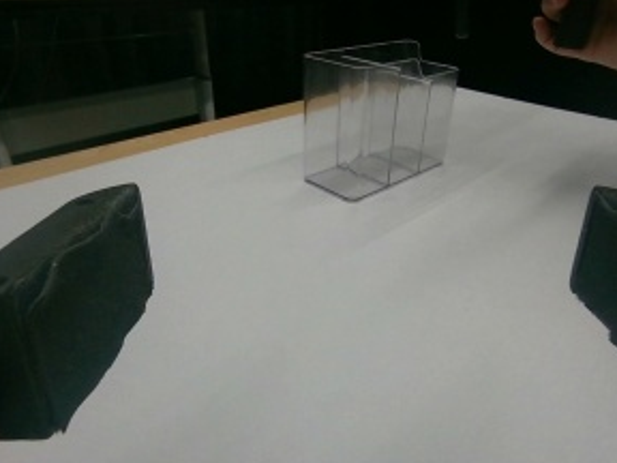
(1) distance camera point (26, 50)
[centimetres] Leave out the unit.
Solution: 165.5
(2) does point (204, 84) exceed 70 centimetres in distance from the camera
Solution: yes
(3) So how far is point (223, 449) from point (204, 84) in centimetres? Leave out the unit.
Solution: 166.2
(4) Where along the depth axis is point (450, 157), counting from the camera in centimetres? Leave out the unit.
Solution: 45.5
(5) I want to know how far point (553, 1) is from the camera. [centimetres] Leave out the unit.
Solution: 35.2
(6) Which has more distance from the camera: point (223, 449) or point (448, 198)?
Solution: point (448, 198)
